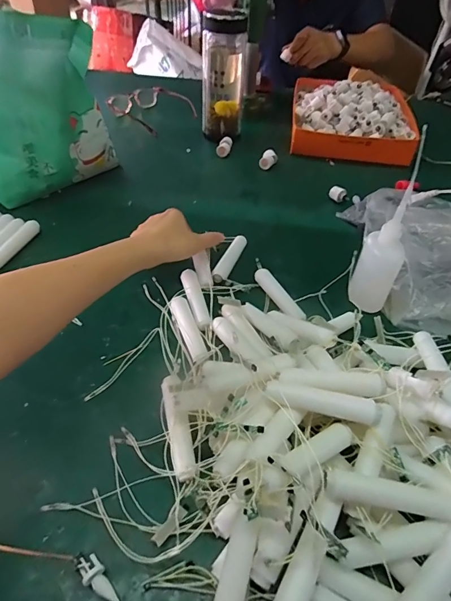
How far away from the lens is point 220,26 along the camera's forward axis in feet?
2.13

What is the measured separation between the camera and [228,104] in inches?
29.92

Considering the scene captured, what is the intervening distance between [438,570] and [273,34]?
54.61 inches

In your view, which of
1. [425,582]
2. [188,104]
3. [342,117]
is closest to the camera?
[425,582]

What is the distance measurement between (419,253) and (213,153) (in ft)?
1.43

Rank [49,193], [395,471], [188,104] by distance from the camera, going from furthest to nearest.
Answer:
[188,104] > [49,193] > [395,471]

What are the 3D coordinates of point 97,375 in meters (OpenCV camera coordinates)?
(-0.129, 0.076, 0.396)

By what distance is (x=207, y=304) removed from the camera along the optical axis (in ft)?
1.47

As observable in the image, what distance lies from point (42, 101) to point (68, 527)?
0.50 m

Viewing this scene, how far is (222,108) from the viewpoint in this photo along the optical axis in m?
0.77

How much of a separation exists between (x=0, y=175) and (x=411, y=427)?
61.4 cm

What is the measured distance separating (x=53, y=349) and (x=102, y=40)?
2.25 m

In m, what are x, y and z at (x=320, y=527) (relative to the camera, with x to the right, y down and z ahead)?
(0.061, 0.145, 0.250)

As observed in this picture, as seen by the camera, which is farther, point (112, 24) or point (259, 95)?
point (112, 24)

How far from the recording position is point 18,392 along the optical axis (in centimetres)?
37.9

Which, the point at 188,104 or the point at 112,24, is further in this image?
the point at 112,24

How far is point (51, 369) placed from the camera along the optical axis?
40.1cm

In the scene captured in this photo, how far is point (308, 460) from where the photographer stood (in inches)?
11.22

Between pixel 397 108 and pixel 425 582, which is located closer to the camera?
pixel 425 582

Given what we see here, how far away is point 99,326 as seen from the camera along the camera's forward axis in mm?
445

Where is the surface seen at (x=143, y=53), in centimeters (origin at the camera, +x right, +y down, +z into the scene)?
(-40.0, -120.7, 191.4)

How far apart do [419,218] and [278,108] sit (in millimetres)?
510

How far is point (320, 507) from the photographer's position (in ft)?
0.91
